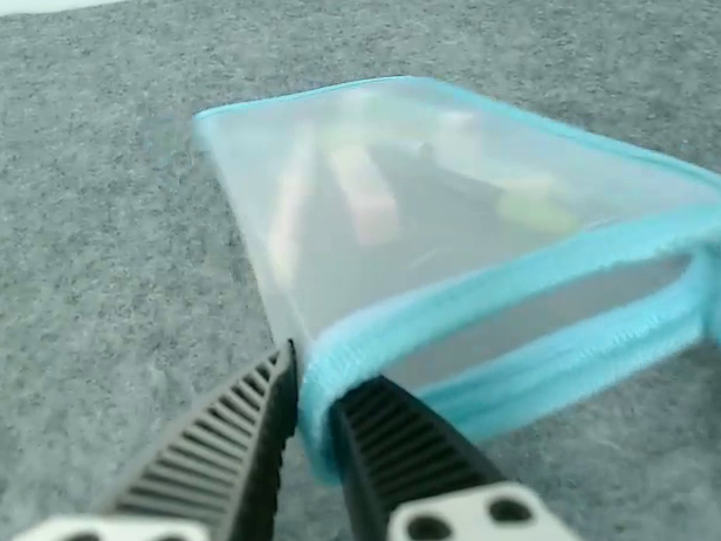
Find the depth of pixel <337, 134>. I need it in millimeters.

approx. 251 mm

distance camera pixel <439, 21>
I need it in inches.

approx. 11.6 in

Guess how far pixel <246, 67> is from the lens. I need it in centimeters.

approx. 28.7 cm

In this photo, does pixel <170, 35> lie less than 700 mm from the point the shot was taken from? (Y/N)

Y

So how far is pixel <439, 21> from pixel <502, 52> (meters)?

approx. 0.042 m

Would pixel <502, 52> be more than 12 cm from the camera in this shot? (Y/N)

Y

